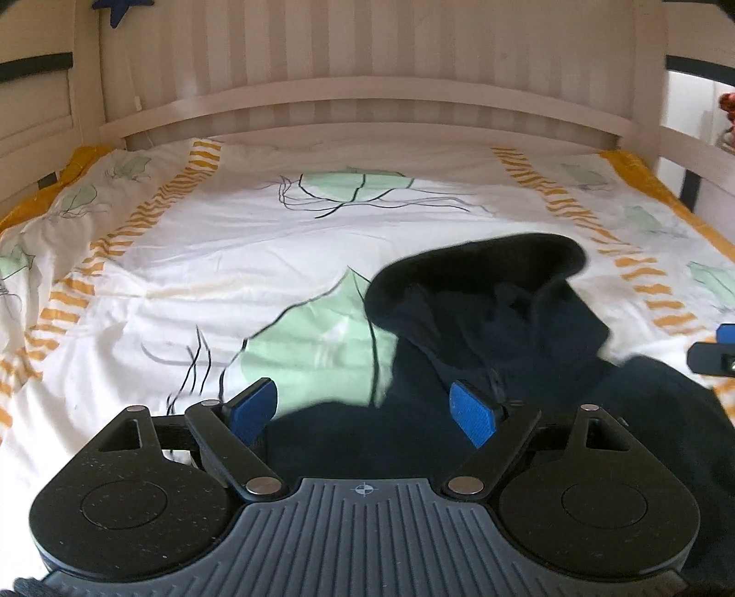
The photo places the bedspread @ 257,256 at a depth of 41 cm.
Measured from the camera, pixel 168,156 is 77 cm away.
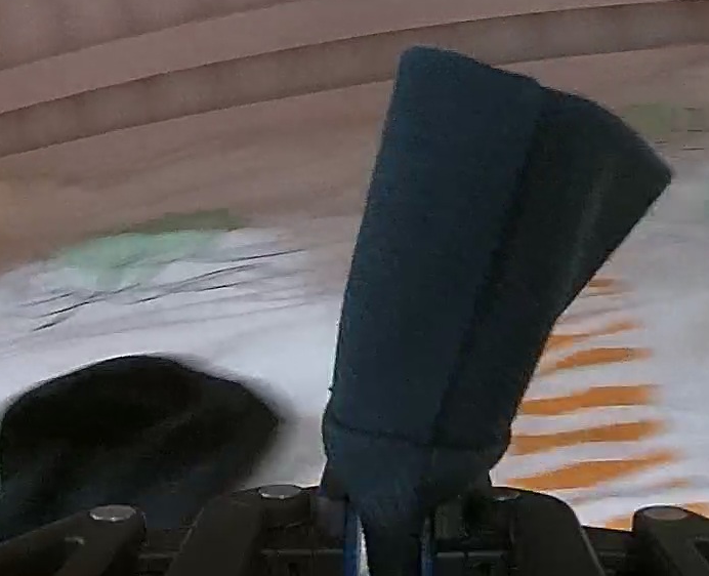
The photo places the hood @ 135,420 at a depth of 45 cm.
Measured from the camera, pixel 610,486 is 38 cm away.
